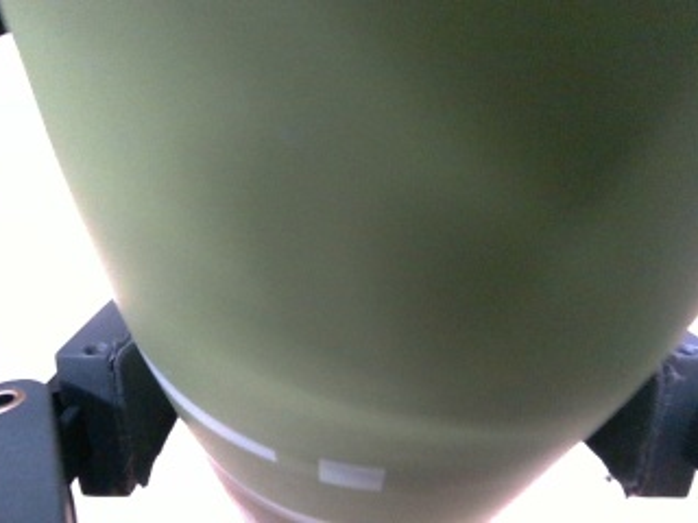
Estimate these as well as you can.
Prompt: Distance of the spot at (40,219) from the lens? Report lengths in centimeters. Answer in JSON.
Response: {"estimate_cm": 26}

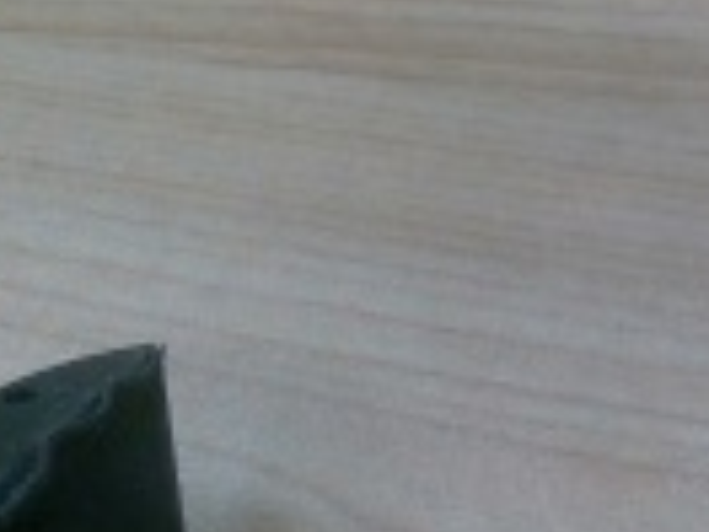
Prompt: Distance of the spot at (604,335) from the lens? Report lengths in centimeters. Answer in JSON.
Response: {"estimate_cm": 11}

